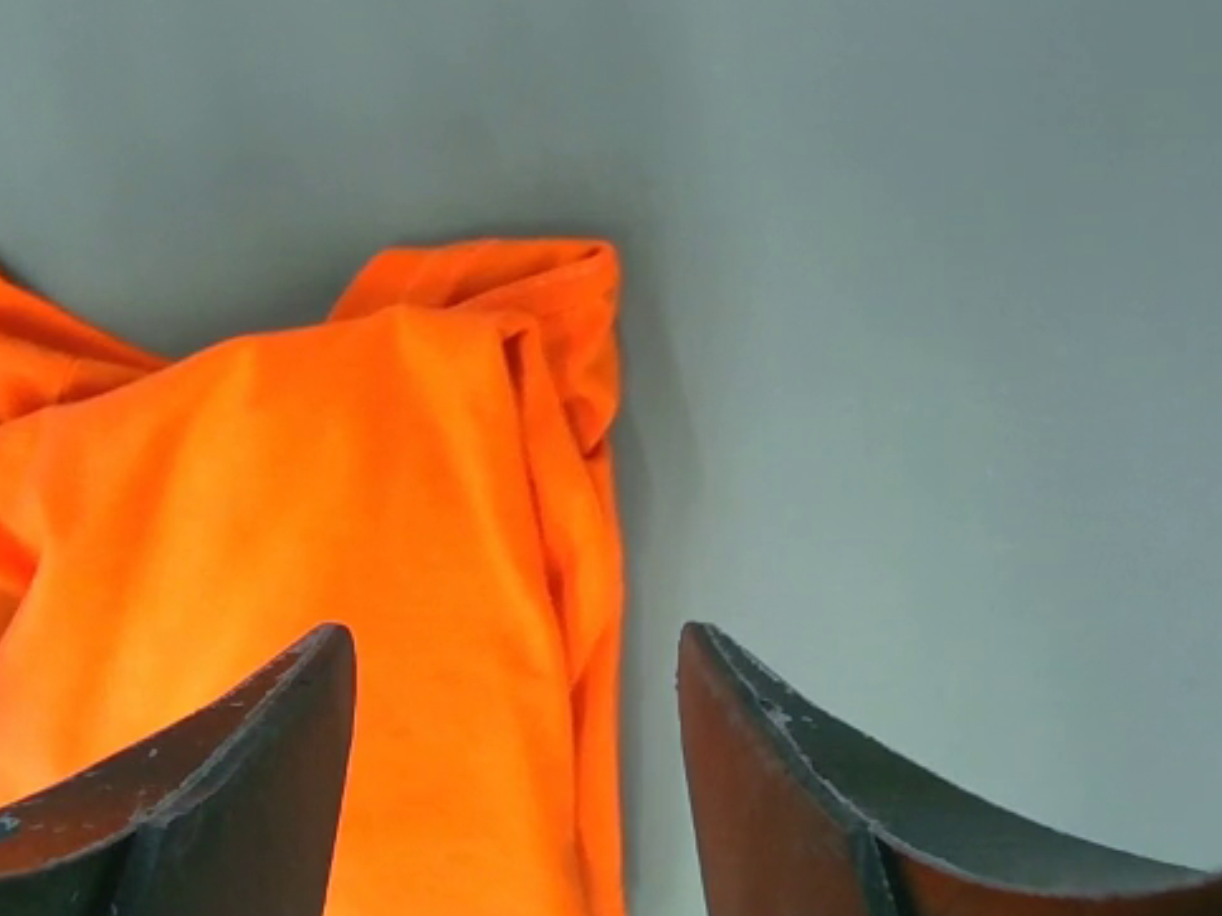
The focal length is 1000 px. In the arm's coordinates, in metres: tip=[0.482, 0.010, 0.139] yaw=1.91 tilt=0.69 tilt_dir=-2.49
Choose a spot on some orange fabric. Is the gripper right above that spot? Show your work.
Orange fabric: at (130, 522)
Where the gripper would land: (618, 504)
Gap right in the image ≈ -0.116 m
Gap up in the image ≈ -0.006 m
Image right, in the arm's axes = (cos(yaw), sin(yaw)) = (cos(1.91), sin(1.91)) = (-0.333, 0.943)
Image up, in the arm's axes = (-sin(yaw), cos(yaw)) = (-0.943, -0.333)
Move = gap right · image right + gap up · image up = -0.116 · (-0.333, 0.943) + (-0.006) · (-0.943, -0.333) = (0.044, -0.107) m
New position = tip + move = (0.482, 0.010) + (0.044, -0.107) = (0.526, -0.097) m
Distance to move = √(0.044² + (-0.107)²) = 0.116 m
Lined up (within 0.02 m)? 0.116 ≥ 0.02, so no
